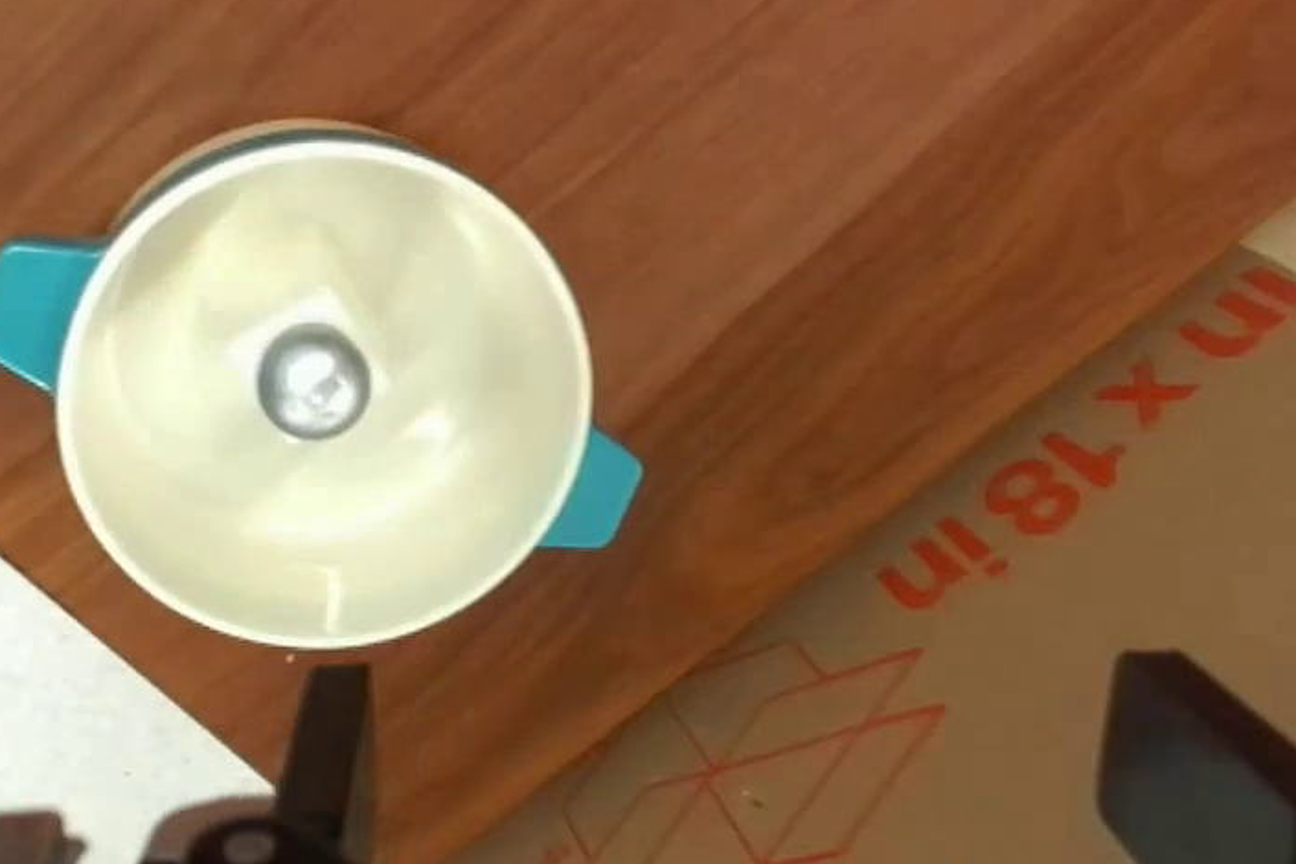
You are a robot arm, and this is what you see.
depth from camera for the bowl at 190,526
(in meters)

0.362 meters

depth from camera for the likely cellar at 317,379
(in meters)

0.288 meters

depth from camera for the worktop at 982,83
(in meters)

0.382 meters

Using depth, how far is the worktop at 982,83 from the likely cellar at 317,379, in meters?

0.221 meters

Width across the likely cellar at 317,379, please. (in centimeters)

2.4 centimeters

